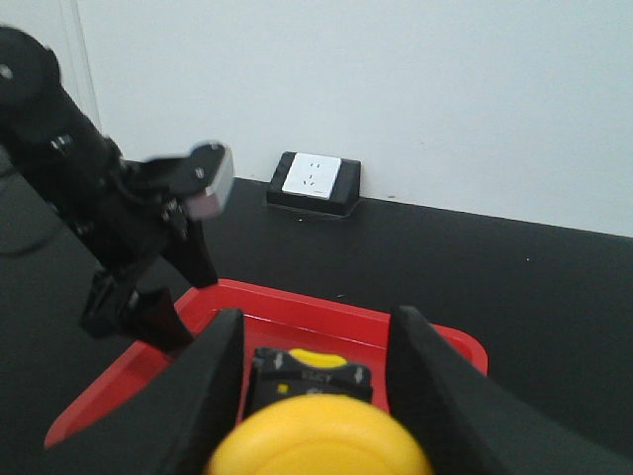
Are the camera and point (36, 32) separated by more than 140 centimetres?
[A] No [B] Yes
[A] No
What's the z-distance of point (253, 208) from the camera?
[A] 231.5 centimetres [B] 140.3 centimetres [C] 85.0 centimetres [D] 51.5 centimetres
[C] 85.0 centimetres
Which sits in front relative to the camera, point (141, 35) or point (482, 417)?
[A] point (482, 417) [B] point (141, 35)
[A] point (482, 417)
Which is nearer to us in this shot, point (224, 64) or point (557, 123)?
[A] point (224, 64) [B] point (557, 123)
[B] point (557, 123)
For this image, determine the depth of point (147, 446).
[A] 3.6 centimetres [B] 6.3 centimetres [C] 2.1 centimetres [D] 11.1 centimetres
[B] 6.3 centimetres
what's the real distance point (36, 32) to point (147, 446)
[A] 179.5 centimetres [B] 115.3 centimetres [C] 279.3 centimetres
[B] 115.3 centimetres
